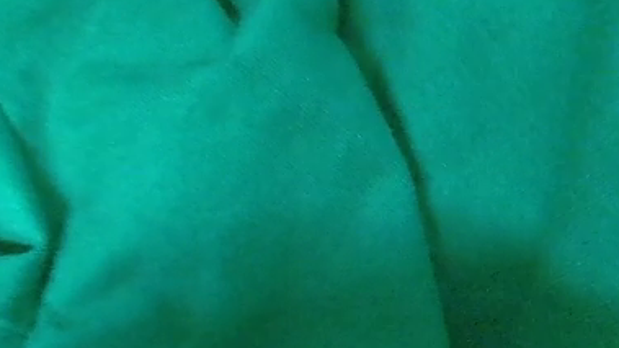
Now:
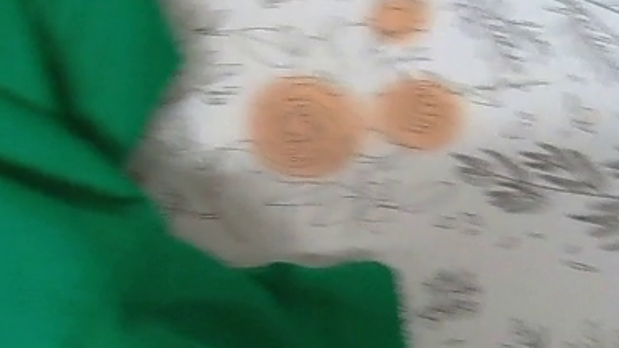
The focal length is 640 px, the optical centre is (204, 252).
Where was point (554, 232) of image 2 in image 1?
out of view
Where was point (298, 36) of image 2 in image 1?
out of view
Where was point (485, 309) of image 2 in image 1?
out of view
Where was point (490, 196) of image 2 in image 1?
out of view
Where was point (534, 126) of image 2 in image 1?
out of view
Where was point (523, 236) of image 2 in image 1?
out of view
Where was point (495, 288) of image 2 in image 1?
out of view
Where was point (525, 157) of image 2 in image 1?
out of view
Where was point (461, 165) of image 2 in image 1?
out of view
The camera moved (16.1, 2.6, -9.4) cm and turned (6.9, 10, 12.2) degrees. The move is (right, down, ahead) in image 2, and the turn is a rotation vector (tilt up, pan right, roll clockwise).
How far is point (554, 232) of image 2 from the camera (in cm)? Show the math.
In image 1: out of view, so can't triangulate
Depth: about 21.2 cm
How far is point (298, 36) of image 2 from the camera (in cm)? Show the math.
In image 1: out of view, so can't triangulate
Depth: about 23.4 cm
